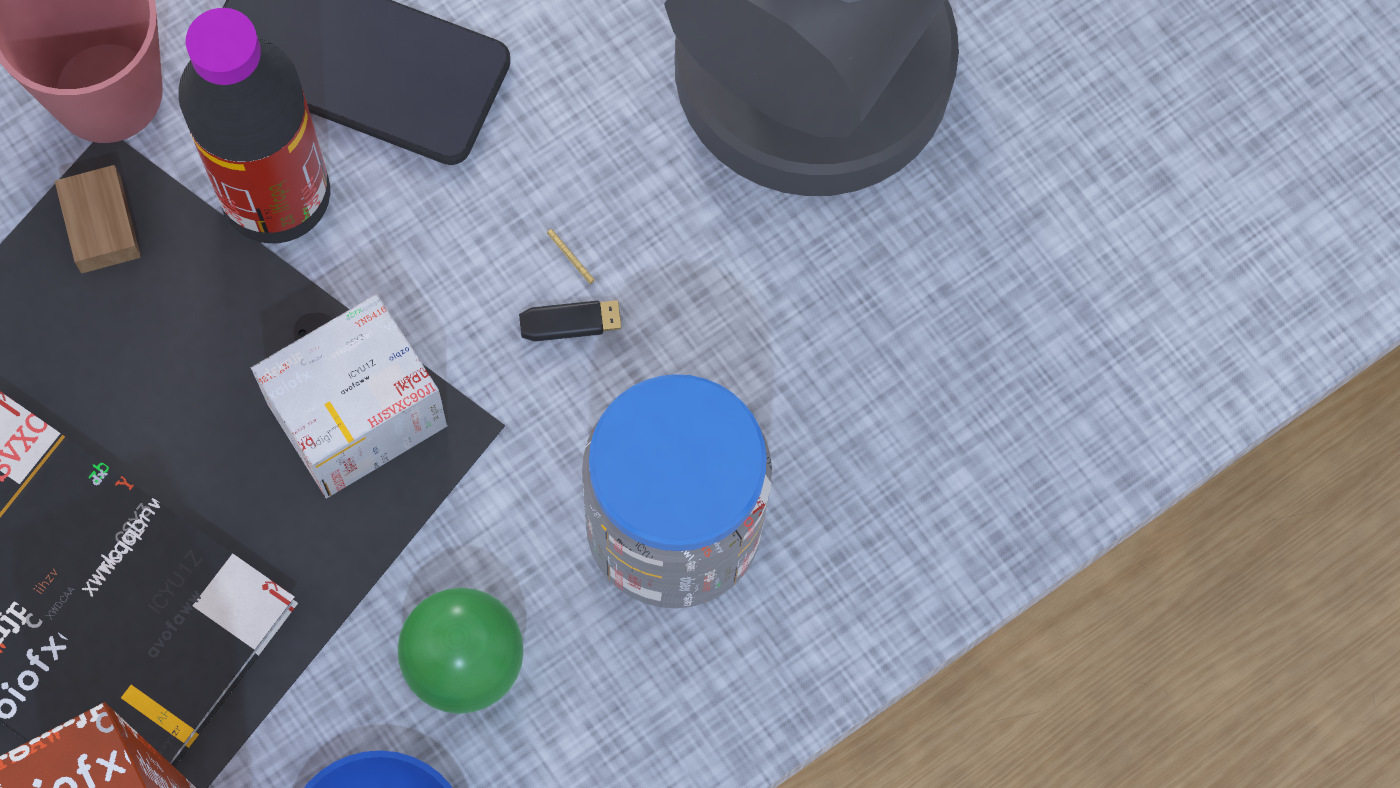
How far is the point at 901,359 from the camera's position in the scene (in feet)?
4.03

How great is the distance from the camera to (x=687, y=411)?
1.10 metres

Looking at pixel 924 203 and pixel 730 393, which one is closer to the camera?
pixel 730 393

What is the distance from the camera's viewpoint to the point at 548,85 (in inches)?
49.90

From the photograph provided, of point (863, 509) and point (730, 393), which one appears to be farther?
point (863, 509)

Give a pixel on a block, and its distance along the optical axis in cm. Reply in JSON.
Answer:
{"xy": [97, 219], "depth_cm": 122.2}

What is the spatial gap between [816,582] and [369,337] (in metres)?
0.24

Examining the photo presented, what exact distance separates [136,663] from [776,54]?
400mm

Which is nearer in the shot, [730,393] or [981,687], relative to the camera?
[730,393]

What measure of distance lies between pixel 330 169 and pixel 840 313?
0.26 metres

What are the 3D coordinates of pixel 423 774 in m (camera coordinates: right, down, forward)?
(-0.124, 0.171, 1.143)

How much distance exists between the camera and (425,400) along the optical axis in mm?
1159

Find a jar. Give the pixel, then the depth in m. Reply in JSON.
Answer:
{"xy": [675, 490], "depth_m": 1.087}

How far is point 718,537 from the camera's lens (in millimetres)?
1087

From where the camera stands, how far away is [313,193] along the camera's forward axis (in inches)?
47.66

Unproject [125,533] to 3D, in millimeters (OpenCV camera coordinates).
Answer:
(-265, 64, 1178)

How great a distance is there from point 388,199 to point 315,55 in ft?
0.27

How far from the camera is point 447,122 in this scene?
1.25 metres

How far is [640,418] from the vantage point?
109.6cm
